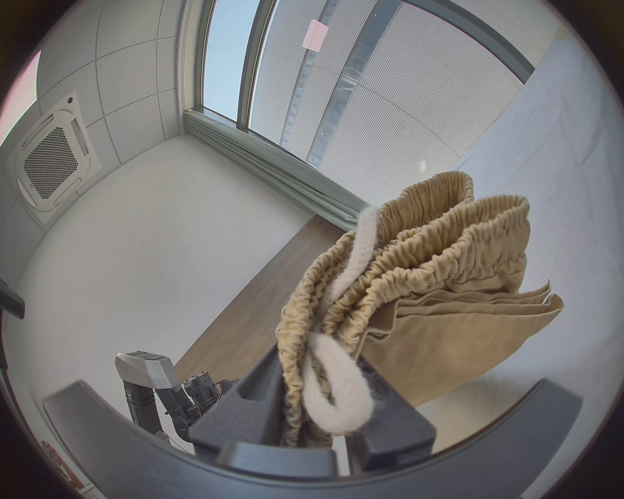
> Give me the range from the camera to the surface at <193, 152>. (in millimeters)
1434 mm.
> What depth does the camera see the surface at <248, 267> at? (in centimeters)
104.0 cm.
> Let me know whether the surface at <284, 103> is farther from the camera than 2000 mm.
Nope.
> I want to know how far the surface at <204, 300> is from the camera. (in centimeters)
85.1 cm.
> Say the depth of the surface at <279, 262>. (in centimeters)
109.6 cm.
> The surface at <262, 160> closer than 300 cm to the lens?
Yep.
